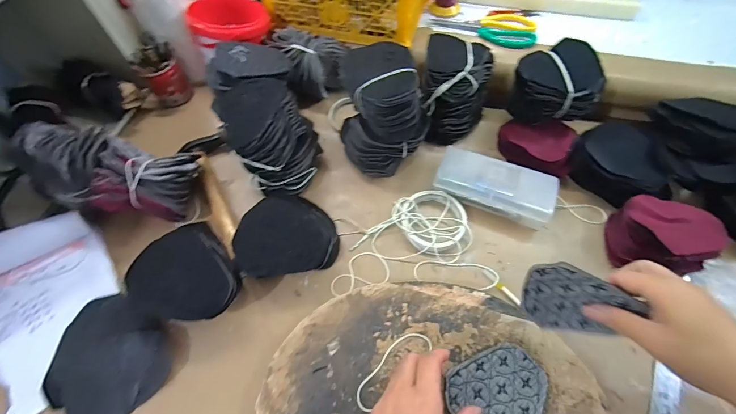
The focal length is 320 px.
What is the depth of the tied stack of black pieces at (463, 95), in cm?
51.5
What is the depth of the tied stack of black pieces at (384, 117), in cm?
47.7
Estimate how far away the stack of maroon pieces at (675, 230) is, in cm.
42.5
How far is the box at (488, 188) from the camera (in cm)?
47.0
